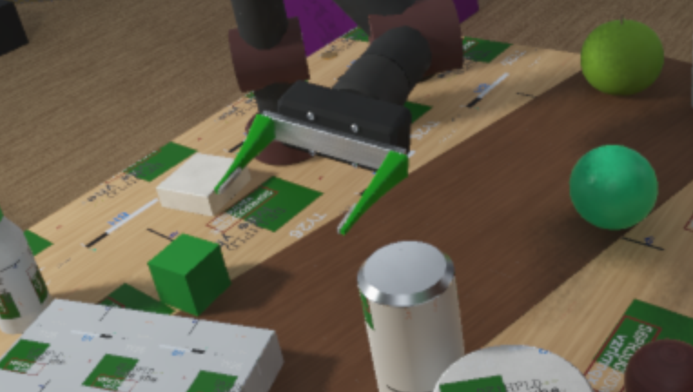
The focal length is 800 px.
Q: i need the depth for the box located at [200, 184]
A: 763 millimetres from the camera.
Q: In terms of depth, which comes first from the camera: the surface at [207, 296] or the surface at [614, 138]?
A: The surface at [207, 296] is nearer the lens.
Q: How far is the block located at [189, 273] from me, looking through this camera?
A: The camera is 621 millimetres from the block located at [189, 273].
